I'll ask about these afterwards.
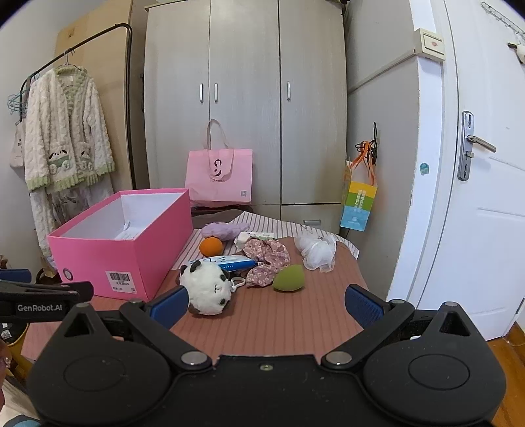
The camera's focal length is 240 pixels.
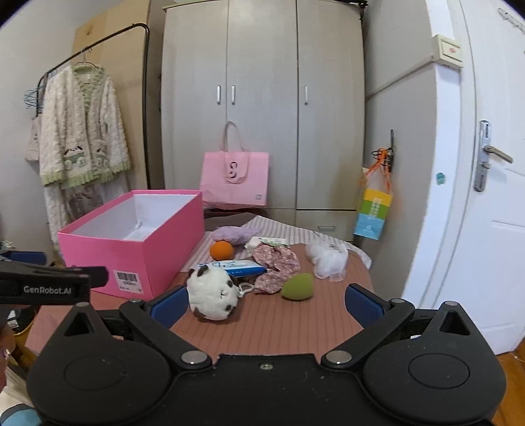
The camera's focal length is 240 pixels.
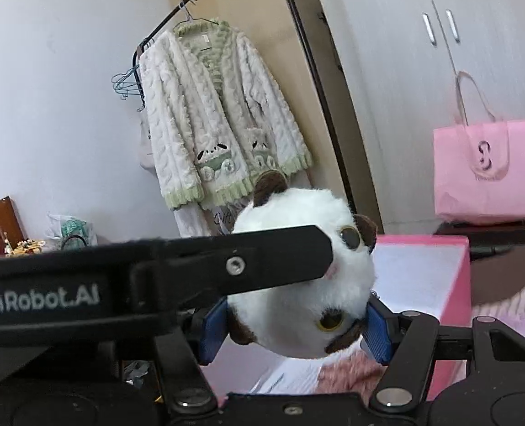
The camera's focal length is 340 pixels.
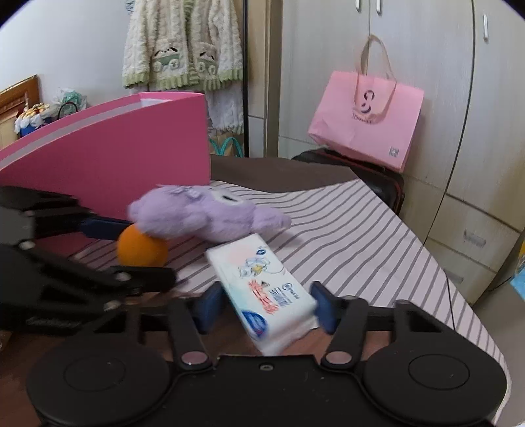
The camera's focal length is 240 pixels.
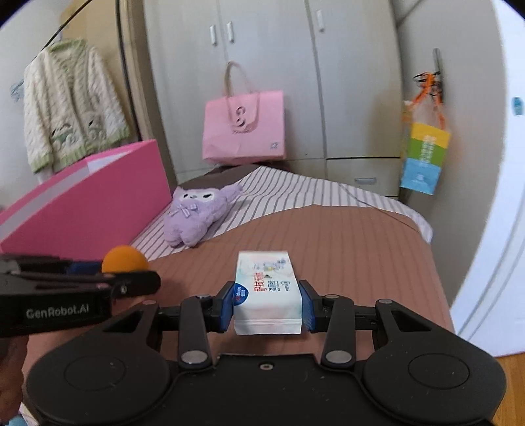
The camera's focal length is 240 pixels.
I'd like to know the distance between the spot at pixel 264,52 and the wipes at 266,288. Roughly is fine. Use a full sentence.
From the spot at pixel 264,52 to the wipes at 266,288 it is 970 mm.

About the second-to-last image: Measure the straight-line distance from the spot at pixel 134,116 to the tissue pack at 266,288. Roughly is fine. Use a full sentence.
The spot at pixel 134,116 and the tissue pack at 266,288 sit about 187 mm from each other.

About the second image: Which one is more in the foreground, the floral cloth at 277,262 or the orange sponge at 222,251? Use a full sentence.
When the floral cloth at 277,262 and the orange sponge at 222,251 are compared by distance to the camera, the closer is the floral cloth.

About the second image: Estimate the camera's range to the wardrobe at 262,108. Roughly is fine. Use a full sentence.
The z-distance from the camera to the wardrobe at 262,108 is 1089 mm.

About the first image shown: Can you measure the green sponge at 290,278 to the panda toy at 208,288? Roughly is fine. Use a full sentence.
The 3D distance between the green sponge at 290,278 and the panda toy at 208,288 comes to 134 mm.

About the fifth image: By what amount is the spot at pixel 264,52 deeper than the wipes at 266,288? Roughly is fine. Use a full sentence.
Relative to the wipes at 266,288, the spot at pixel 264,52 is further back by 635 mm.

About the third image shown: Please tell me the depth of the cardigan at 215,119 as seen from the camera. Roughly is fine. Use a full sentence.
The cardigan at 215,119 sits 1087 mm from the camera.

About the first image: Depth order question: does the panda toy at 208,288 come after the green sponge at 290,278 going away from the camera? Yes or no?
No

